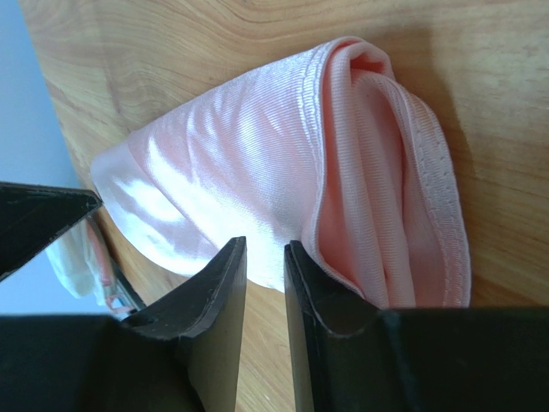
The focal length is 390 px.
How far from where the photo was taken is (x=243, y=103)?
0.443 feet

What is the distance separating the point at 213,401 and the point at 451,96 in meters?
0.082

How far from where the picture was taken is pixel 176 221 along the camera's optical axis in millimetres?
215

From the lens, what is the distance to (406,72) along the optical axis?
0.094 m

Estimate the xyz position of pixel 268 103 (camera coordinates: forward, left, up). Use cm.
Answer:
(12.3, 0.2, 3.3)

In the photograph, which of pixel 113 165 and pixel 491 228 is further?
pixel 113 165

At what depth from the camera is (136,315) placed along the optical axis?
7.9 cm

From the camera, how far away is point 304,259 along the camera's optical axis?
0.119 meters

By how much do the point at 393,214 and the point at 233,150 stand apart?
7.0 cm

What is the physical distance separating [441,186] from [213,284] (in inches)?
2.39

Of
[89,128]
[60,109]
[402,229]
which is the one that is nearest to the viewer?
[402,229]

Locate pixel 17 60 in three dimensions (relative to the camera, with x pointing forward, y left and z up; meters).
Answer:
(0.543, 0.370, 0.209)

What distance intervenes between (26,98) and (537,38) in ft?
2.175

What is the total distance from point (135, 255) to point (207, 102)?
0.330 metres

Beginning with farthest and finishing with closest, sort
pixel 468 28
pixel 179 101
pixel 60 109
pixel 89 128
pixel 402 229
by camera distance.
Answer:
pixel 60 109 > pixel 89 128 > pixel 179 101 > pixel 402 229 > pixel 468 28

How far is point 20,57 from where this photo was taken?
21.42 inches

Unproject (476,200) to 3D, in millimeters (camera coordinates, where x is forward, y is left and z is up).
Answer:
(92, -47, 1)

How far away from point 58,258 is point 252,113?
0.484 meters

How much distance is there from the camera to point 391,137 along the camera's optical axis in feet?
0.324

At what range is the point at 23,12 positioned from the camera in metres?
0.485

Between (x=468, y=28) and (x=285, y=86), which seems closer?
(x=468, y=28)

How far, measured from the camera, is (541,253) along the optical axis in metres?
0.084

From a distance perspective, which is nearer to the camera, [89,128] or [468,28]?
[468,28]
